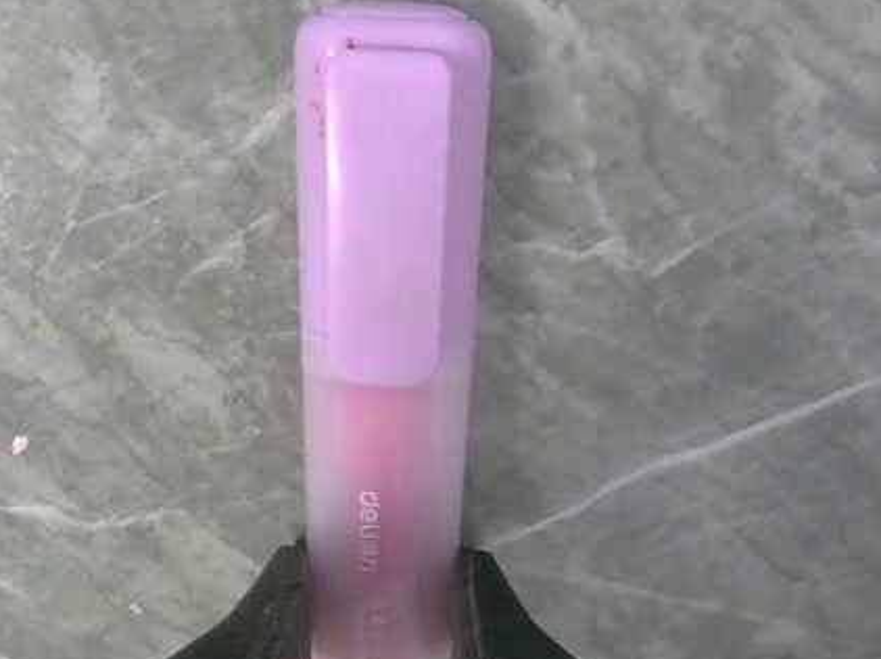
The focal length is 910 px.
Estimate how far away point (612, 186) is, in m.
0.125
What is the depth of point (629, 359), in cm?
13.7
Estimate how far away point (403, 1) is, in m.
0.113
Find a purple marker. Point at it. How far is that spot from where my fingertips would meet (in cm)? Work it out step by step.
Where the fingertips would meet: at (394, 566), depth ≈ 14.9 cm
Purple marker: at (391, 59), depth ≈ 10.2 cm
Forward = object depth − fingertip depth = 10.2 − 14.9 = -4.7 cm
Right of the fingertips ≈ 0.1 cm
Down from the fingertips ≈ -6.3 cm
Straight-line distance = √(forward² + right² + down²) = √((-4.7)² + 0.1² + (-6.3)²) = 7.9 cm
